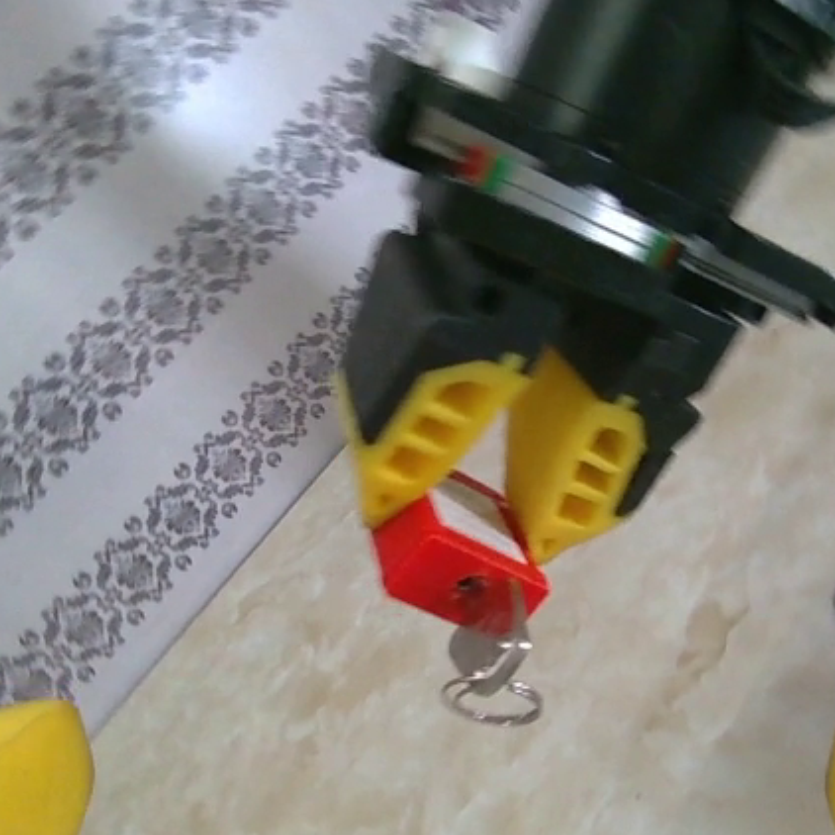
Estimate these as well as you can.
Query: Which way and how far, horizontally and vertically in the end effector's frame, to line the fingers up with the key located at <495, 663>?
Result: 0.9 cm right / 4.6 cm down.
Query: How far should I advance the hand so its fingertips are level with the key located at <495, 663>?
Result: Approx. 6.8 cm.
